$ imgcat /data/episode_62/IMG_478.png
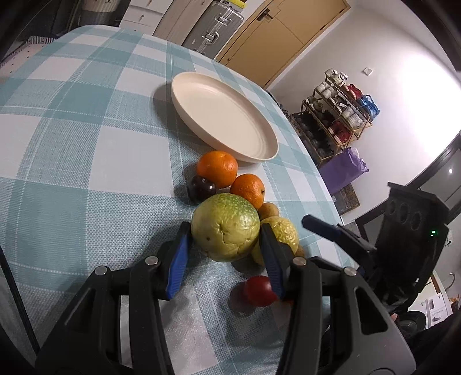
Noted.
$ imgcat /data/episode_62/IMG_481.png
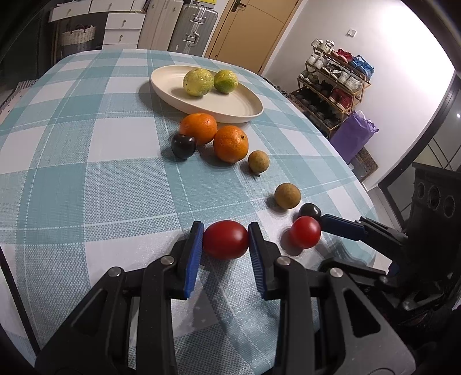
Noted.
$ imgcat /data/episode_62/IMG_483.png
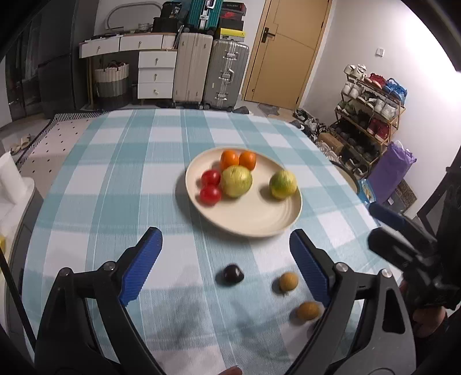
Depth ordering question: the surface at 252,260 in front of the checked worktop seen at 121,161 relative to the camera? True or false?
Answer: True
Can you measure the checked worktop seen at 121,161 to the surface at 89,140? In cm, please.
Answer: 16.3 centimeters
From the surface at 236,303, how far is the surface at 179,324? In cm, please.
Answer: 8.2 centimeters
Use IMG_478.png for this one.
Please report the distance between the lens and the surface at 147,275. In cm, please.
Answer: 6.5 centimeters
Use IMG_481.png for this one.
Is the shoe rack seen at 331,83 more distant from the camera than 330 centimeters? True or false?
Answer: False
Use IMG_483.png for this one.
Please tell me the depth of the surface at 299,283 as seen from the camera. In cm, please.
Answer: 22.6 centimeters
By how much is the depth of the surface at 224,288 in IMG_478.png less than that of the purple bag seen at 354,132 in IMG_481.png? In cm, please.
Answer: 119.2 centimeters
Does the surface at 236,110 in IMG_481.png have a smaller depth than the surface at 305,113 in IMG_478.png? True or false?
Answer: True
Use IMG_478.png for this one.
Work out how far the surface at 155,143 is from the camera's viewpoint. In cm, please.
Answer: 19.5 centimeters
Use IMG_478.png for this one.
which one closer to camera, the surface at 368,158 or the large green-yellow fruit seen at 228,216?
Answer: The large green-yellow fruit seen at 228,216
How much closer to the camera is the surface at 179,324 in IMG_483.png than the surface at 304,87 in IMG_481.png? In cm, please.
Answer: 173.5 centimeters
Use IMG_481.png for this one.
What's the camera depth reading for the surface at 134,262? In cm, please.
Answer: 11.3 centimeters
